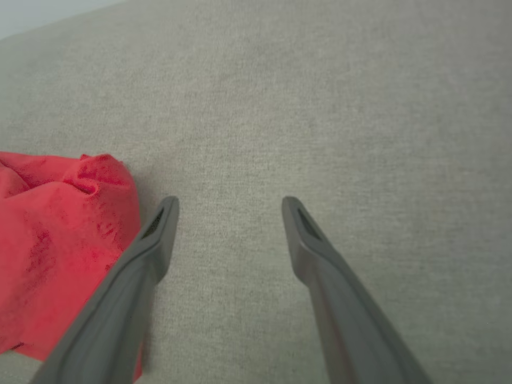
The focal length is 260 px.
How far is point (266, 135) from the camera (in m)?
0.198
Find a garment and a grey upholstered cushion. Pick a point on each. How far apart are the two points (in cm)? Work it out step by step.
Garment: at (30, 224), depth ≈ 16.9 cm
Grey upholstered cushion: at (376, 107), depth ≈ 18.6 cm
Gap in the image plane ≈ 25.2 cm
Depth gap = 18.6 - 16.9 = 1.7 cm
Total distance = sqrt(gap in the image plane^2 + depth gap^2) = sqrt(25.2^2 + 1.7^2) = 25.3 cm
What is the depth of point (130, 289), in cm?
6.8
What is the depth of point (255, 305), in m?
0.159
